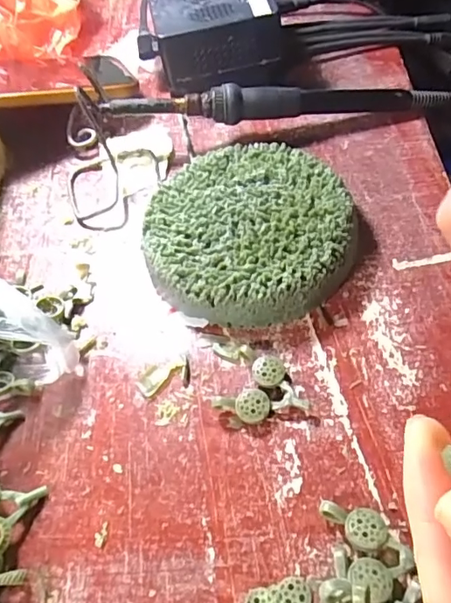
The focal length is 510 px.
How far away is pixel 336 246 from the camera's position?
9.11 inches

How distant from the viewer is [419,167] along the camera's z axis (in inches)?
11.00

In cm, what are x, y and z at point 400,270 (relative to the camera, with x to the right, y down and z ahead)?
(8.5, -1.5, 24.3)

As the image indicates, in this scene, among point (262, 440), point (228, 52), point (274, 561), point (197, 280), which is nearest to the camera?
point (274, 561)

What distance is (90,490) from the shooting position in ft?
0.682

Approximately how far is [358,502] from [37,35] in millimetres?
367

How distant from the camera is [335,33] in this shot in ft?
1.148

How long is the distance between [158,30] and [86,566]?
0.285 m

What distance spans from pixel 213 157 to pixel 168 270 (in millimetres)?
74

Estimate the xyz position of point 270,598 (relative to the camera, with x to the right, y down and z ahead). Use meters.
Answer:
(0.016, 0.099, 0.176)

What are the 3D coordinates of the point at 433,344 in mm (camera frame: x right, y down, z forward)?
(91, 18, 219)

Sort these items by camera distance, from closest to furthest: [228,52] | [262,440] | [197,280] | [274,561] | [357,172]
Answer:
[274,561]
[262,440]
[197,280]
[357,172]
[228,52]

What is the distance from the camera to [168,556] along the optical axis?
191 mm

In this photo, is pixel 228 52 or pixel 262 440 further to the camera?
pixel 228 52

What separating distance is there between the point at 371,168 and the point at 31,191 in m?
0.202

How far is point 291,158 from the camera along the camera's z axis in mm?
263

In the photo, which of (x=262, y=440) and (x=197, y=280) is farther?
(x=197, y=280)

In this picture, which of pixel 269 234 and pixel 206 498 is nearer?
pixel 206 498

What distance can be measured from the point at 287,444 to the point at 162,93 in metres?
0.256

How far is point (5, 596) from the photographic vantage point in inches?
7.52

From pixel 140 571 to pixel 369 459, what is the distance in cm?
9.3

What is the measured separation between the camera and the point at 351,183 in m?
0.279

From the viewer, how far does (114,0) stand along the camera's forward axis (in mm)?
436
